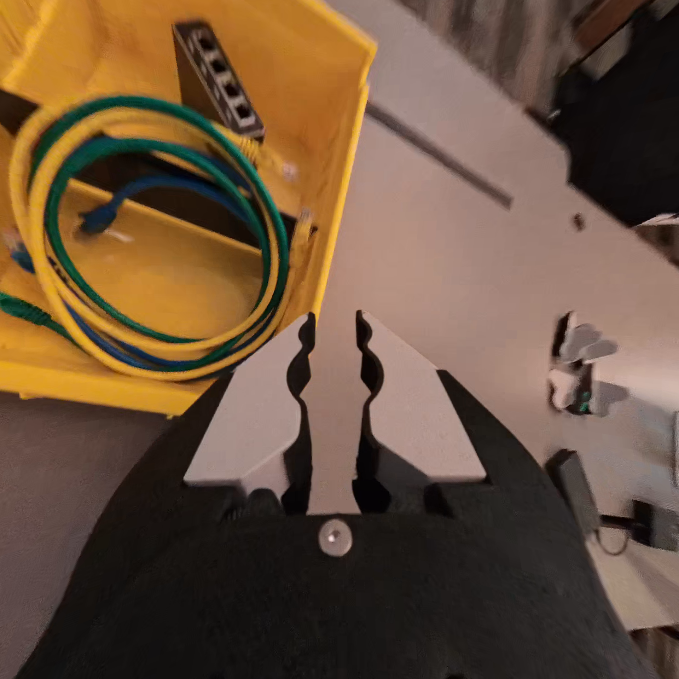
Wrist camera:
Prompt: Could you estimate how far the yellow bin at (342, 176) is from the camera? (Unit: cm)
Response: 19.6 cm

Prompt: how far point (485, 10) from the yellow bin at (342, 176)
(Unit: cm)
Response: 233.7 cm

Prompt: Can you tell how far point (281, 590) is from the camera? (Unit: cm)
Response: 4.4 cm

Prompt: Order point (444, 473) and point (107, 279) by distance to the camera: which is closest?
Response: point (444, 473)

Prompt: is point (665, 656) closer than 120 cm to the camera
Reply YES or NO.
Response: NO

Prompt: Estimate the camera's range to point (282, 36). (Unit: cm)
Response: 21.6 cm

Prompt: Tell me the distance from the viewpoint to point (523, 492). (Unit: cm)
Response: 6.1 cm

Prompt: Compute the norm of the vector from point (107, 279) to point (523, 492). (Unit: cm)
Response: 28.4 cm

